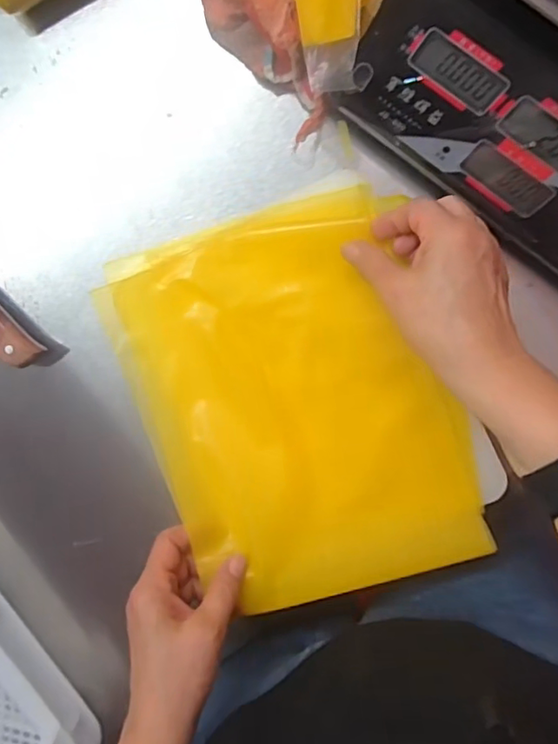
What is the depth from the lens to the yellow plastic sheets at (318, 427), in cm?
40.6
